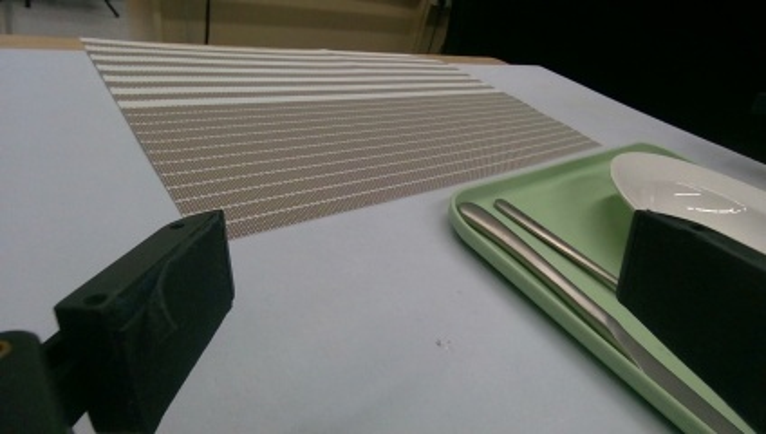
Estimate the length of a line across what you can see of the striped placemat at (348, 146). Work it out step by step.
Real size ≈ 36.3 cm
Endpoints: (138, 136), (559, 157)
Apparent size = √((559 - 138)² + (157 - 136)²) = 422 px
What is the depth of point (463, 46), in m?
1.703
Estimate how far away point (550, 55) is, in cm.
134.8
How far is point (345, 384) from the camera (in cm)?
14.8
